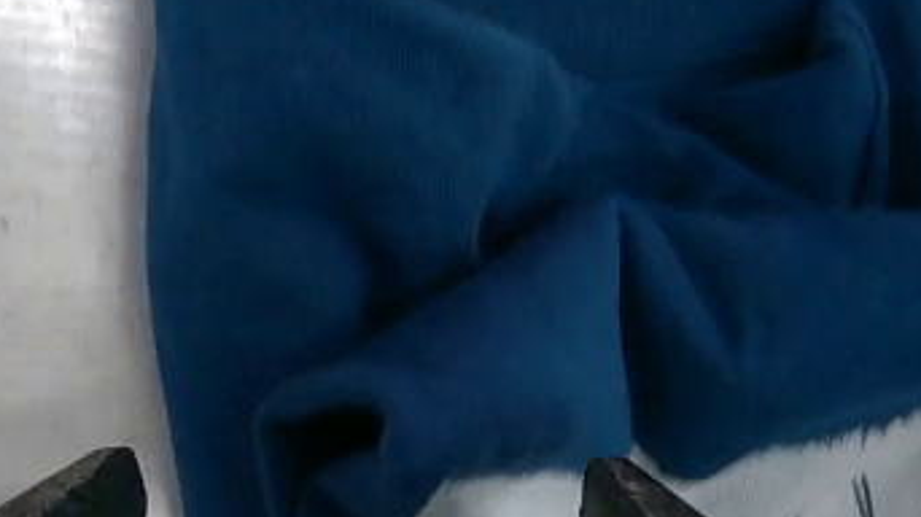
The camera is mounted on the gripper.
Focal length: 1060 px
1. left or right to line up w/ the cloth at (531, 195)?
a) right
b) left
a) right
2. After a 130 mm push forward along its pointing axis, is the end effector still shy of the cloth?
a) No
b) Yes
a) No
